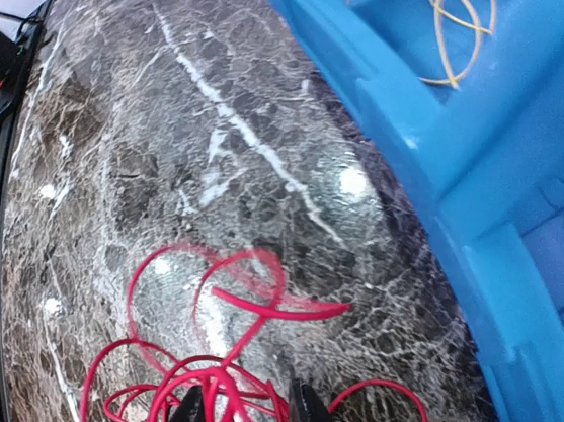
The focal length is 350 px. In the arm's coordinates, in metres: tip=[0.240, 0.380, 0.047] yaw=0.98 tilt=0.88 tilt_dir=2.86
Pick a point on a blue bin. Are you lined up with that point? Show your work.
Blue bin: pixel (483, 156)
Going straight down, the gripper lands at: (283, 387)
Offset right in the picture ≈ 0.063 m
Offset up in the picture ≈ 0.047 m
Picture right, in the arm's axes = (cos(yaw), sin(yaw)) = (cos(0.98), sin(0.98)) = (0.557, 0.830)
Picture up, in the arm's axes = (-sin(yaw), cos(yaw)) = (-0.830, 0.557)
Move = offset right × picture right + offset up × picture up = 0.063 × (0.557, 0.830) + 0.047 × (-0.830, 0.557) = (-0.004, 0.078) m
Target = tip + move = (0.240, 0.380) + (-0.004, 0.078) = (0.236, 0.458) m
Distance to move = √((-0.004)² + 0.078²) = 0.078 m
Lined up (within 0.02 m)? 0.078 ≥ 0.02, so no
